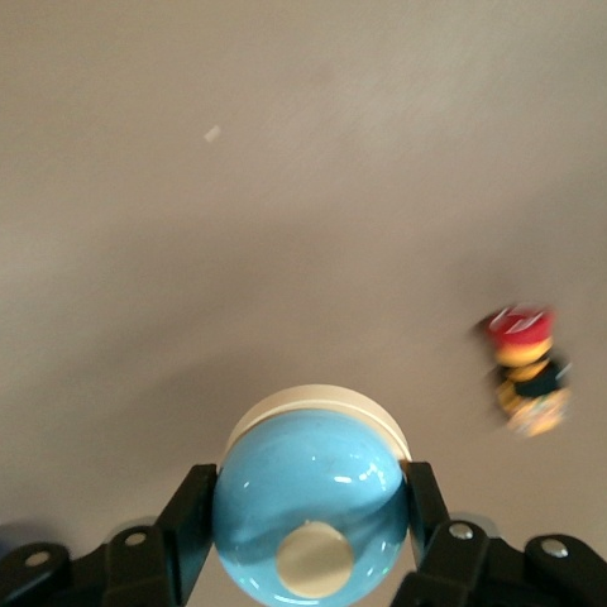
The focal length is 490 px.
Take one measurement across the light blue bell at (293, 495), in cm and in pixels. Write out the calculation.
Real span ≈ 5.4 cm
Opposite edges: (214, 495), (406, 495)
Apparent span = 406 − 214 = 192 px
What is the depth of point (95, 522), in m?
0.32
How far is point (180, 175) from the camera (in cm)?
27.8
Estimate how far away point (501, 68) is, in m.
0.29
